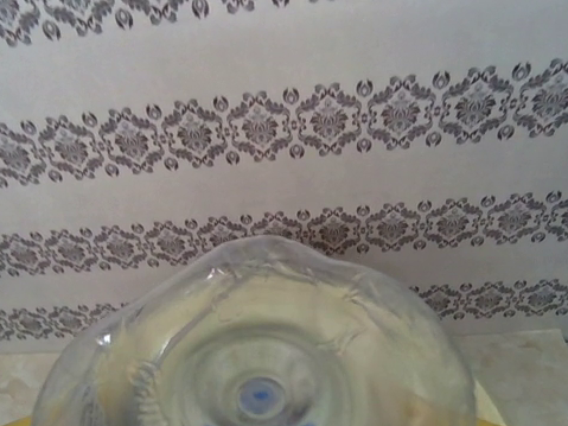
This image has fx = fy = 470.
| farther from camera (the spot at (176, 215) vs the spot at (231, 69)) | the spot at (176, 215) |
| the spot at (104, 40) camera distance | 36.0 centimeters |
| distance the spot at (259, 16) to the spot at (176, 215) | 21.8 centimeters |
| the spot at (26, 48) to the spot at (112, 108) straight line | 7.9 centimeters |
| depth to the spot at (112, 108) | 39.9 centimeters |
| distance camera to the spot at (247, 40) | 36.2 centimeters |
